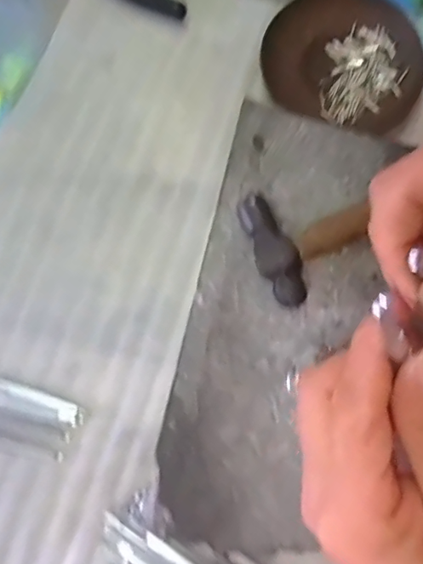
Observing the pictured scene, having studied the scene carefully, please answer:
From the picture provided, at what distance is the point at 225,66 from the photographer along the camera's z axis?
14.23 inches

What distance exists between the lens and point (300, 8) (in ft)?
1.160

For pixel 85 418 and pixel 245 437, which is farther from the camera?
pixel 85 418

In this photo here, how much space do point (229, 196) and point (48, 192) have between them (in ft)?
0.463

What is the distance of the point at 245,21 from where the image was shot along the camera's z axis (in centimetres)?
36.0

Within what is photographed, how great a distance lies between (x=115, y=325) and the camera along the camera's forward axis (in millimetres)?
349

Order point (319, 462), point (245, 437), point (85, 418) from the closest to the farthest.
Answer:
point (319, 462), point (245, 437), point (85, 418)

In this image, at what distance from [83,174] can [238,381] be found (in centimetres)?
18.5

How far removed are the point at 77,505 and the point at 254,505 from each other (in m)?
0.120

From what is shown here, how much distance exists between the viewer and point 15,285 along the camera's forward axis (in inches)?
13.87

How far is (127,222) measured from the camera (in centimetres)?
35.8

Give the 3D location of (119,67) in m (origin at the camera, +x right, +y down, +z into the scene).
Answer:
(-0.068, -0.160, 0.371)

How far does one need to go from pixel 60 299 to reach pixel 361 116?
0.805 ft

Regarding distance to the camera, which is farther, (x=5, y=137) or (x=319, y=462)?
(x=5, y=137)

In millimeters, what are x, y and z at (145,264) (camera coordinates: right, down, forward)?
(-45, -13, 355)

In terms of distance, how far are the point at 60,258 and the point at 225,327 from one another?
0.450ft

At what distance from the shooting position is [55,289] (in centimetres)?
35.3

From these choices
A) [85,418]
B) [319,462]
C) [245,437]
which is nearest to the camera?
[319,462]

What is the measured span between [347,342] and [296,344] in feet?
0.093

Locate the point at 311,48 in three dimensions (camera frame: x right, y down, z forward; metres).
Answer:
(0.074, -0.172, 0.356)

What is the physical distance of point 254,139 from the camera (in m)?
0.299

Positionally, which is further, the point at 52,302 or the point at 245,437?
the point at 52,302

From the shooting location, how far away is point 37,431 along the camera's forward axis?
0.339 m
